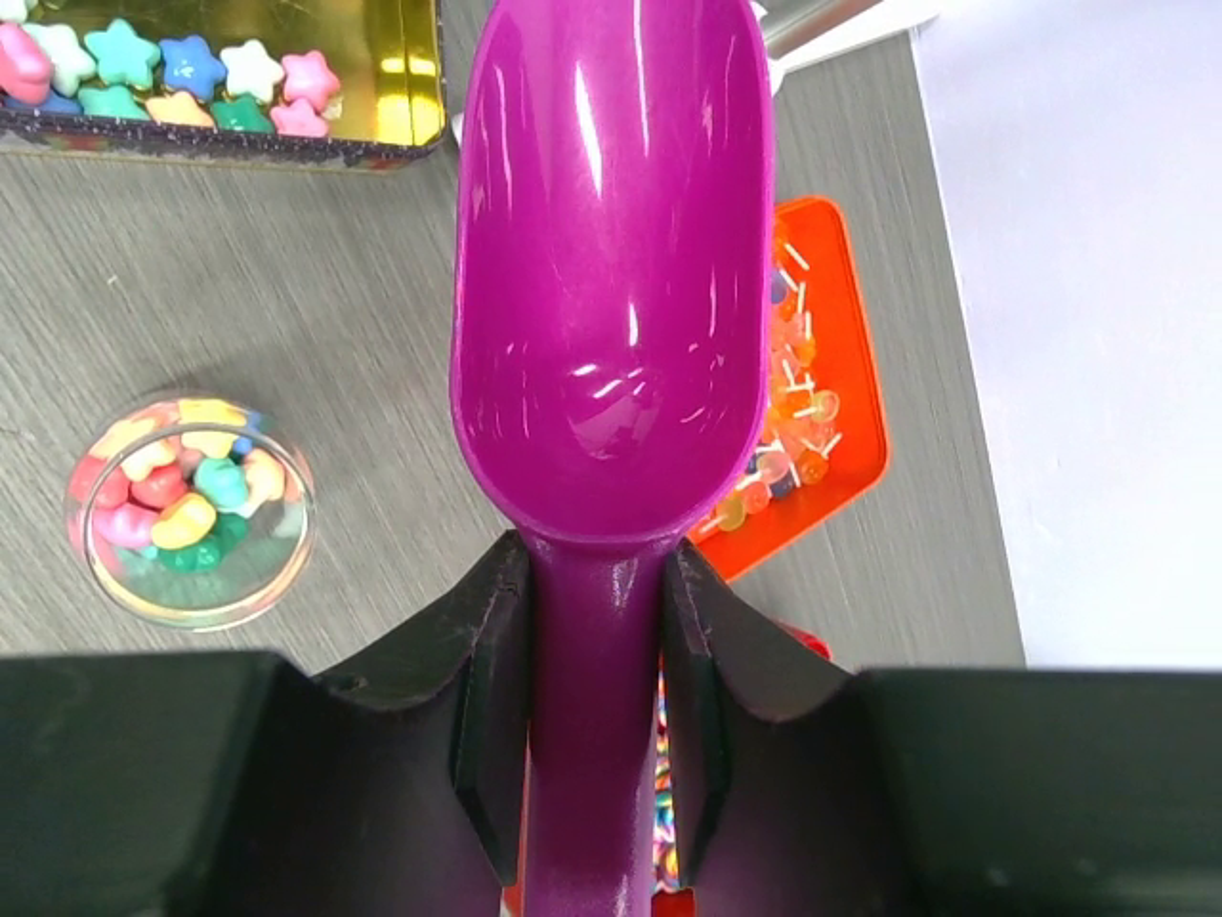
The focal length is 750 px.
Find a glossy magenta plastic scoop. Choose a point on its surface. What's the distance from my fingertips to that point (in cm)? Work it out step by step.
Where the fingertips would meet: at (599, 548), depth ≈ 14.9 cm
Glossy magenta plastic scoop: at (617, 180), depth ≈ 13.4 cm
Ahead = object depth − fingertip depth = 13.4 − 14.9 = -1.5 cm
Right of the fingertips ≈ 0.3 cm
Down from the fingertips ≈ -6.8 cm
Distance = √(ahead² + right² + down²) = √((-1.5)² + 0.3² + (-6.8)²) = 7.0 cm
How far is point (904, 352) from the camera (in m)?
0.564
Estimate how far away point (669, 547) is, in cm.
12.8
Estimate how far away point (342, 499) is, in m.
0.360
